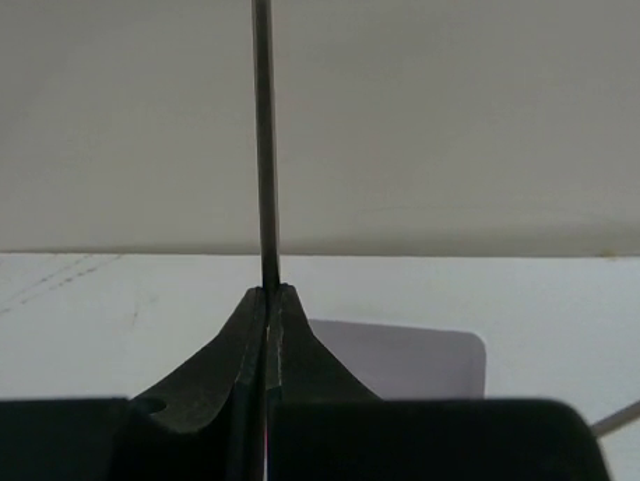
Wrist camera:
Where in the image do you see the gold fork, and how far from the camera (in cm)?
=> The camera can't see the gold fork from here.
Going by depth from the camera, is point 24,182 the nearer one relative to point 621,30? Return a boolean.
=> false
I'd like the distance from the camera to the upright grey chopstick.
=> 32.0 cm
Estimate how far from the lens point 418,284 is.
=> 39.9 cm
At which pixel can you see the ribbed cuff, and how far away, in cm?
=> This photo doesn't show any ribbed cuff.
